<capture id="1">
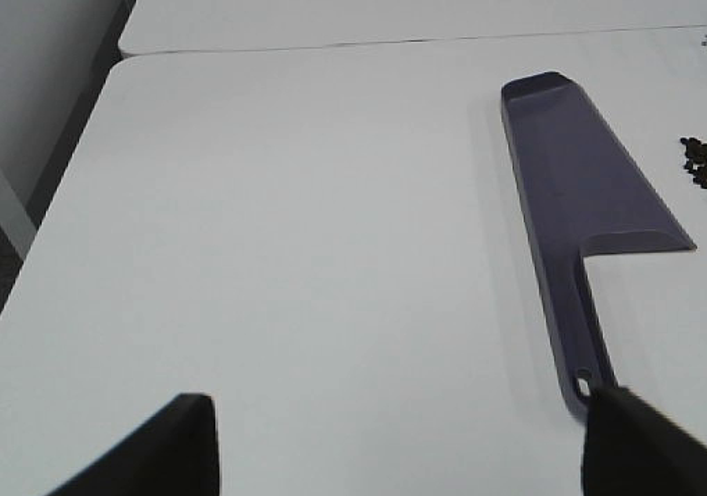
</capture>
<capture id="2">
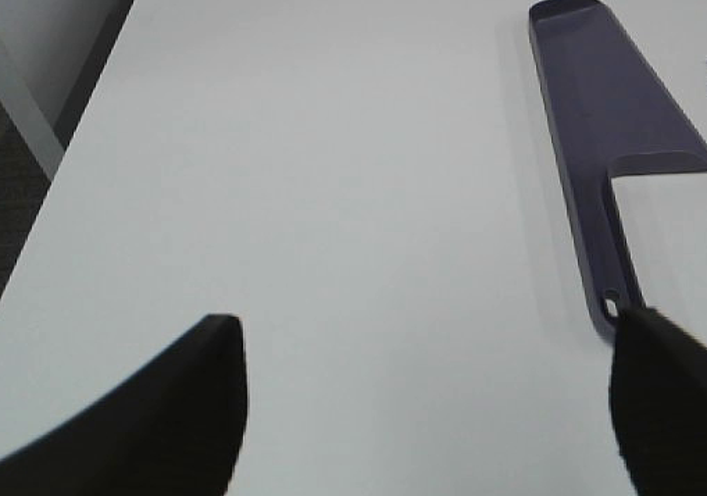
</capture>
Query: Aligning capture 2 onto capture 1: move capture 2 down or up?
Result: down
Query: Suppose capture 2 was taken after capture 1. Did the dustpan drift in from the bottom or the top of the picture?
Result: the bottom
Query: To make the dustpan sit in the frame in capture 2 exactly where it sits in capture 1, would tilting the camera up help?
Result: yes
